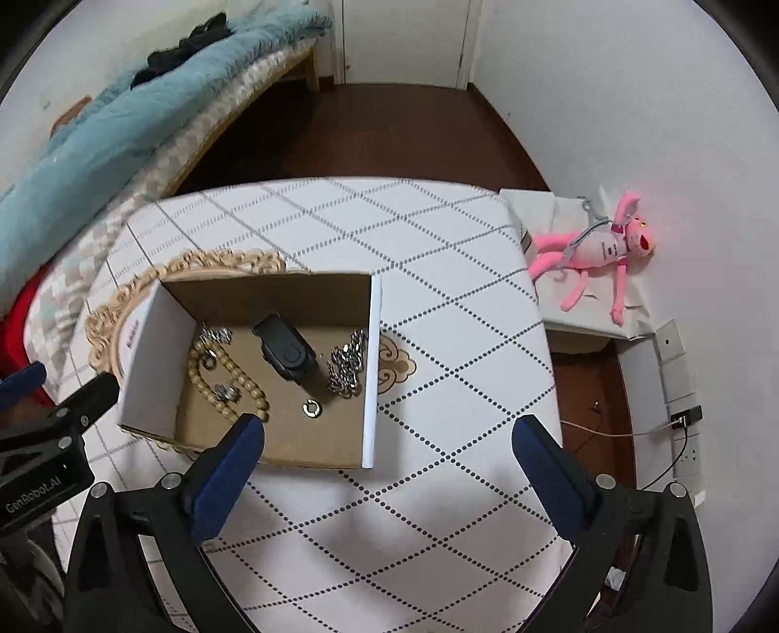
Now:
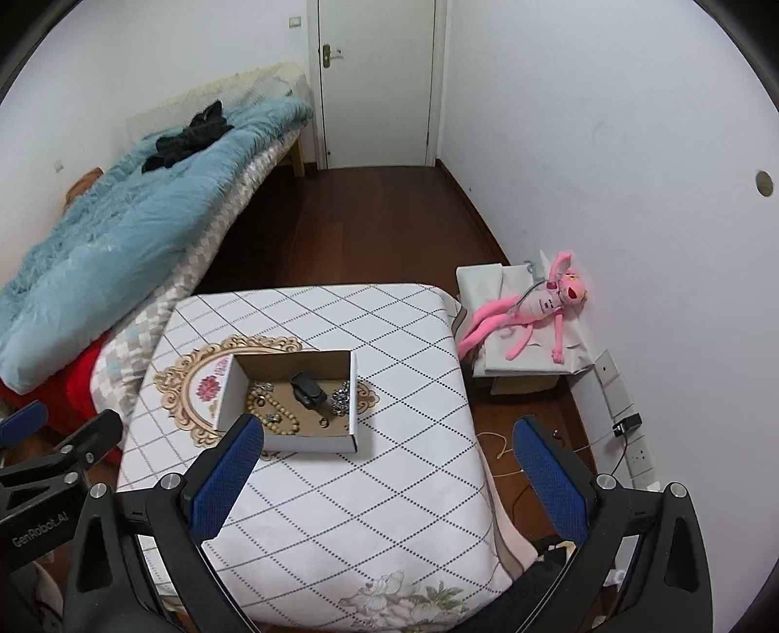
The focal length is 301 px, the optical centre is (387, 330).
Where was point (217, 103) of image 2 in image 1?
[221, 15]
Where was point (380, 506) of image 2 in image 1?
[408, 561]
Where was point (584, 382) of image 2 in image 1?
[637, 352]
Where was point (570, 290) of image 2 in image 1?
[642, 238]
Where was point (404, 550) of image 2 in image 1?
[439, 623]
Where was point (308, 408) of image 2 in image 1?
[286, 379]
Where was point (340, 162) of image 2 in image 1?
[361, 77]
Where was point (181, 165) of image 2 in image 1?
[172, 73]
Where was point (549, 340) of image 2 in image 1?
[607, 293]
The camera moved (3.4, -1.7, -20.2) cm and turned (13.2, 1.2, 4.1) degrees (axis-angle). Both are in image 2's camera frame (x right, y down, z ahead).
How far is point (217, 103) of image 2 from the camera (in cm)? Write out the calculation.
Match in image 1: (221, 15)
Lens distortion: too large to triangulate
Depth ≈ 121.8 cm
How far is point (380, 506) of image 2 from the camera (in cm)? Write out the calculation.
Match in image 1: (408, 561)
Lens distortion: too large to triangulate
Depth ≈ 33.1 cm
